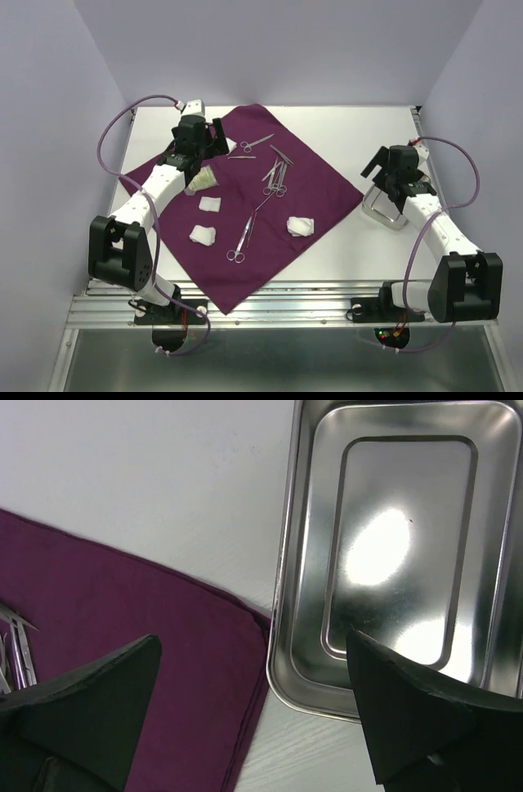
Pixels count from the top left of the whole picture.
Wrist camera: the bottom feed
Q1. How far apart, point to point, are the empty steel tray at <286, 563> and the surface at <6, 673> in cm?
A1. The surface at <6, 673> lies at a distance from the empty steel tray at <286, 563> of about 33.5 centimetres.

Q2. what's the real distance the surface at <52, 530> to the surface at <387, 570>
I need it in cm.
A2. The vector from the surface at <52, 530> to the surface at <387, 570> has a length of 32.7 centimetres.

Q3. Estimate how far the surface at <61, 552> lies from the surface at <371, 422> in the physical scene. I need it in cm.
A3. The real-world distance between the surface at <371, 422> and the surface at <61, 552> is approximately 31.3 centimetres.

Q4. What's the depth of the surface at <466, 665> in this frame in cm?
A4. The surface at <466, 665> lies at roughly 23.3 centimetres from the camera.

Q5. depth from camera for the empty steel tray at <286, 563>
I need it in cm.
A5. Looking through the camera, the empty steel tray at <286, 563> is about 24.9 centimetres away.

Q6. what is distance of the surface at <287, 753> to the camera
I need it in cm.
A6. The estimated depth of the surface at <287, 753> from the camera is 26.9 centimetres.

Q7. Estimate the camera's range to the surface at <6, 673>. I need it in cm.
A7. From the viewpoint of this photo, the surface at <6, 673> is 35.1 centimetres away.

